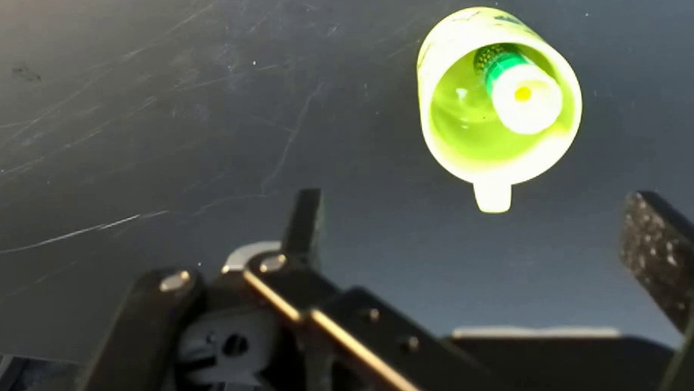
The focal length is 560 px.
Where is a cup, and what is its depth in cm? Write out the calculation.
Location: (448, 38)
Edges: (433, 156), (547, 43)
Size in pixels = sqrt((547 - 433)**2 + (156 - 43)**2) = 161 px
Real size ~ 8.7 cm
Depth = focal length * real size / size in pixels = 560 * 8.7 / 161 = 30.3 cm
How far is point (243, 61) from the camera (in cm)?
39.3
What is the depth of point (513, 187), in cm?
42.5
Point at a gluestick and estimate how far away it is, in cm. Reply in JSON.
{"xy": [525, 97], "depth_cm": 27.5}
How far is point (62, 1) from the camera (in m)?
0.381
